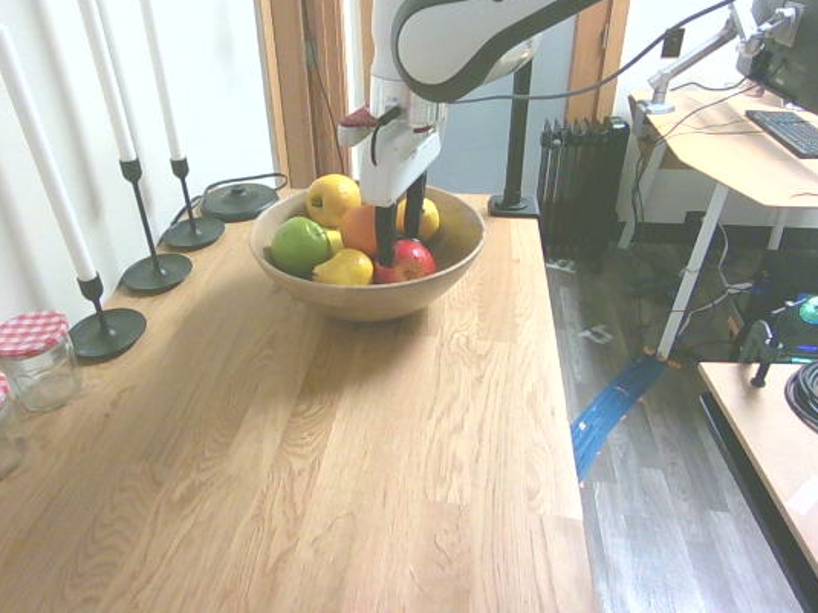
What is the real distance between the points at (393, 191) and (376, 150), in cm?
5.3
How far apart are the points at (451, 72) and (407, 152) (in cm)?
17.0
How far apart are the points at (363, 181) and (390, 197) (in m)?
0.04
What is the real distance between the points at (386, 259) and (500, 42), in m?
0.32
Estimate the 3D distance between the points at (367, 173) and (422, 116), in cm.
8.9
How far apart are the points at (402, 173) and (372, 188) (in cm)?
4.8
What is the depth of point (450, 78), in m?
0.52
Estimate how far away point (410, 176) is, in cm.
69.8
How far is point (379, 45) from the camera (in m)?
0.64
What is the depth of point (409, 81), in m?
0.55
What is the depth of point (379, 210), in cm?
69.8
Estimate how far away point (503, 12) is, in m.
0.48
